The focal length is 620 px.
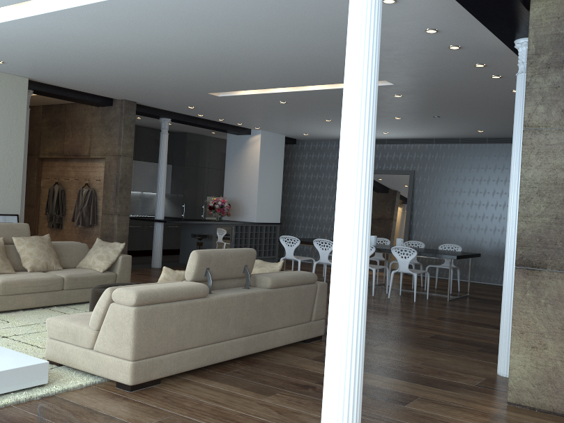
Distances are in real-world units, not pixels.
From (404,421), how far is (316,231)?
36.1ft

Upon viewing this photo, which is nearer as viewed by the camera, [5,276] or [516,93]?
[516,93]

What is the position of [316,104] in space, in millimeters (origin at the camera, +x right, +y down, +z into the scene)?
(558, -1715, 9844)

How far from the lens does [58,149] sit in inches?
456

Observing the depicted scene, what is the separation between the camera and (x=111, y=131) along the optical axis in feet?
35.3

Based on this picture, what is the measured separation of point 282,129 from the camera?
13.4 metres

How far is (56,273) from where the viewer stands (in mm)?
7398

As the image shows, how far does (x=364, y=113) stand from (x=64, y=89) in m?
8.25

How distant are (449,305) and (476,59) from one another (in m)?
4.13

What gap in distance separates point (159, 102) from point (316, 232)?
570 centimetres

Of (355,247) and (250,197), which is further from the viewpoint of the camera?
(250,197)

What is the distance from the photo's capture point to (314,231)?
49.2ft

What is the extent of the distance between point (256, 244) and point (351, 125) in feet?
36.9

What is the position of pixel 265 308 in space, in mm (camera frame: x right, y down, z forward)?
(-141, 857, 5487)

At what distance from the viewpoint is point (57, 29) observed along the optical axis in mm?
6303

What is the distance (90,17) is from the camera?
19.0 feet

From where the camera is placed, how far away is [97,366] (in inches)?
176

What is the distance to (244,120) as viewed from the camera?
12.4m

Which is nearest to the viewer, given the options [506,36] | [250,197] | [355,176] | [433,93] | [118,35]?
[355,176]

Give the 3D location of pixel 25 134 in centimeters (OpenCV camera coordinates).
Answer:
(-395, -118, 959)

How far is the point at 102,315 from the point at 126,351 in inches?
13.5

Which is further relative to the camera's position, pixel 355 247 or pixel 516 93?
pixel 516 93

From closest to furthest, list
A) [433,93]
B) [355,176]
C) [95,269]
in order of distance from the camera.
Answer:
[355,176]
[95,269]
[433,93]
